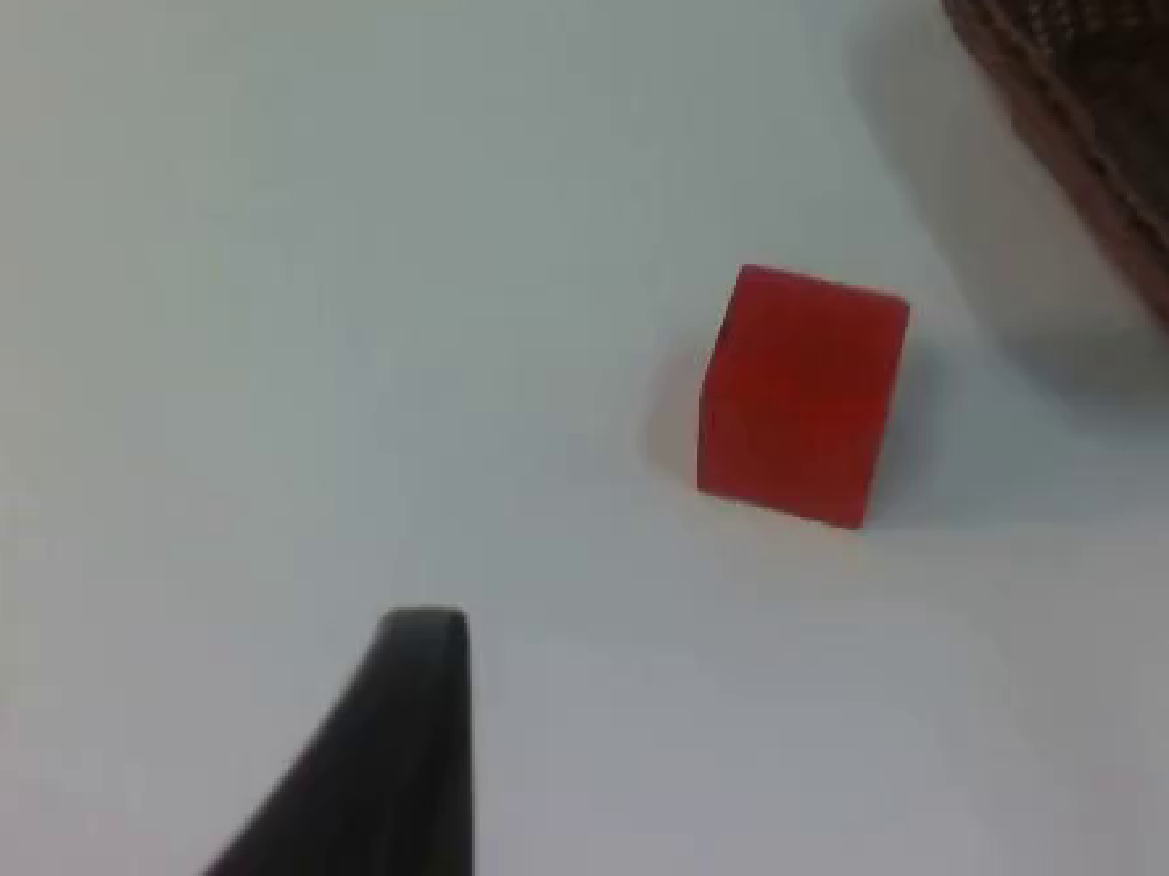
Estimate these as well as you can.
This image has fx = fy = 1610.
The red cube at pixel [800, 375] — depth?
17.3 inches
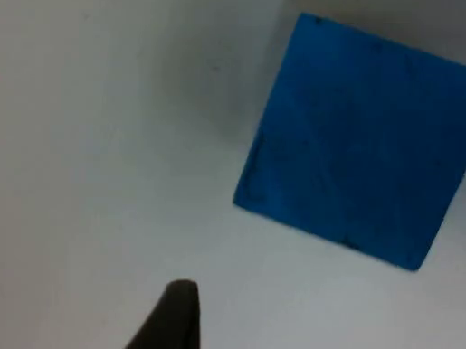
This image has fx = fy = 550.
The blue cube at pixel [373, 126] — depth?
5.2 inches
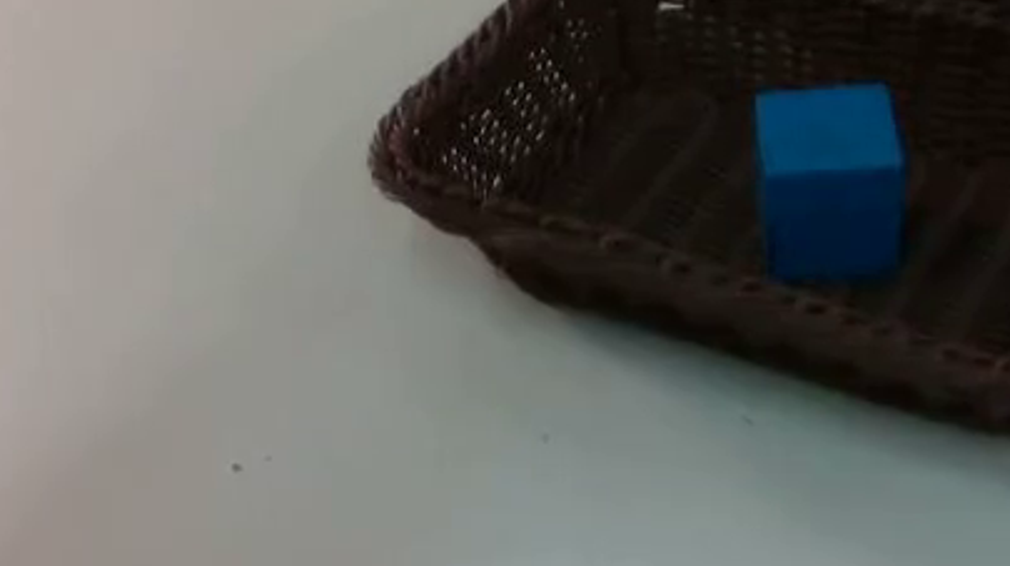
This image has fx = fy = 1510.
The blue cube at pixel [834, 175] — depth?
20.8 inches
